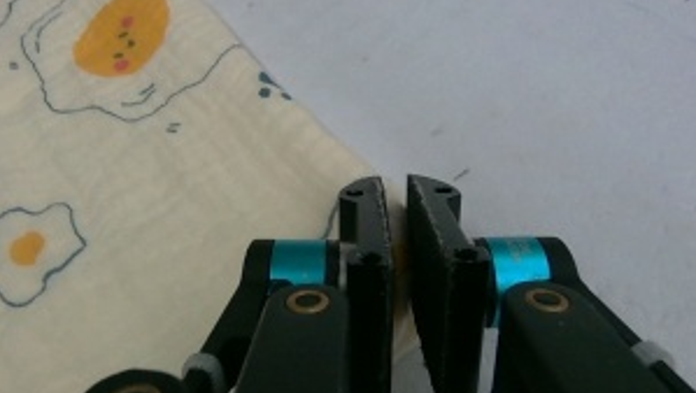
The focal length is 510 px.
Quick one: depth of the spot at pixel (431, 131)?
roughly 13.3 centimeters
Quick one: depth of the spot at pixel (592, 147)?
roughly 12.3 centimeters
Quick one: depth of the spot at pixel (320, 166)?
roughly 11.8 centimeters
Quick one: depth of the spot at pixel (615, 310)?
roughly 10.4 centimeters
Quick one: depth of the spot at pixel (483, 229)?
roughly 11.4 centimeters
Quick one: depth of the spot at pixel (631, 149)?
roughly 12.1 centimeters
